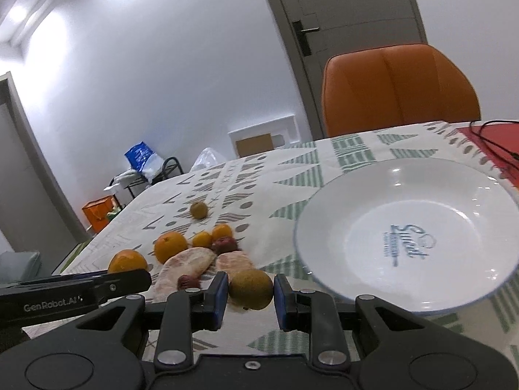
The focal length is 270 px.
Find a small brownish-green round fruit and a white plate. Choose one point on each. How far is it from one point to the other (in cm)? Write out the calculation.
Small brownish-green round fruit: at (251, 286), depth: about 12.3 cm
White plate: at (430, 234), depth: about 20.9 cm
Gap in the image plane: about 16.2 cm
Depth gap = 20.9 - 12.3 = 8.6 cm
Straight-line distance = sqrt(gap in the image plane^2 + depth gap^2) = sqrt(16.2^2 + 8.6^2) = 18.3 cm
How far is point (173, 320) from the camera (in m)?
0.07
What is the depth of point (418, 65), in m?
0.58
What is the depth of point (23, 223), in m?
1.84
